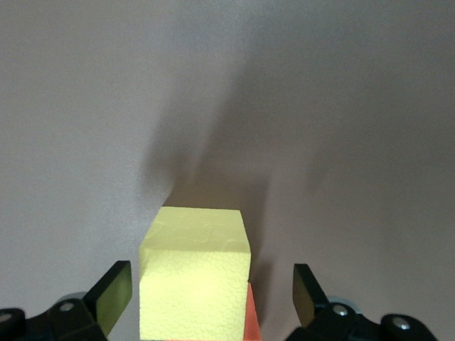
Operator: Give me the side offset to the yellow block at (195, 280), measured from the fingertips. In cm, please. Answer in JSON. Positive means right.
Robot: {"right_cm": -0.8}
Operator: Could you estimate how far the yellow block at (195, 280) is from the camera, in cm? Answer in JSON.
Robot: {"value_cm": 14.9}
